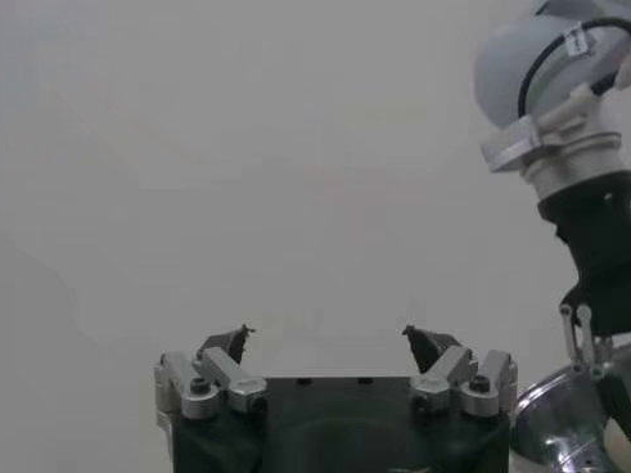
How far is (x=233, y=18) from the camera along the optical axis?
0.643 m

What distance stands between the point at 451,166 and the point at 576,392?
37.1 centimetres

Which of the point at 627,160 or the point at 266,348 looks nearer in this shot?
the point at 266,348

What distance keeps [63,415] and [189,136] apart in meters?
0.440

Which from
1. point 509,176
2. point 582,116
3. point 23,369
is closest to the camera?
point 582,116

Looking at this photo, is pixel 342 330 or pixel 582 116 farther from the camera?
pixel 342 330

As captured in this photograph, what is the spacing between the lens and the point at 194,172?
2.057ft

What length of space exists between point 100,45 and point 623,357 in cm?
77.5

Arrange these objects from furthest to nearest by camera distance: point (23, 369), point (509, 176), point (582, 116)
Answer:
1. point (509, 176)
2. point (23, 369)
3. point (582, 116)

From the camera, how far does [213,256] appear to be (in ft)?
2.054

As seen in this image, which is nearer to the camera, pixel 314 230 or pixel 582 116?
pixel 582 116

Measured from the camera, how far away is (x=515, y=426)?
0.409 meters

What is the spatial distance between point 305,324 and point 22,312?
1.328 ft

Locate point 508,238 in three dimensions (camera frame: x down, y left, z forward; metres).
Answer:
(0.003, -0.314, 0.694)

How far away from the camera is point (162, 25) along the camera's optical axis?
625mm

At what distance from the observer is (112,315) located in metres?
0.604

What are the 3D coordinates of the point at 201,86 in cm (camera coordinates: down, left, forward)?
(-22.6, 17.4, 63.5)

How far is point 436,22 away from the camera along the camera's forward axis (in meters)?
0.693

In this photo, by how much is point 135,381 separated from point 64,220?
0.254m

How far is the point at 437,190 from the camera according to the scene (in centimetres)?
67.9

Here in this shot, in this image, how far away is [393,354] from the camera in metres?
0.646

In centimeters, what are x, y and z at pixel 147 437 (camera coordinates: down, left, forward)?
(29.1, 24.4, 60.1)

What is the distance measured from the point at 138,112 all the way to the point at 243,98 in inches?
6.19
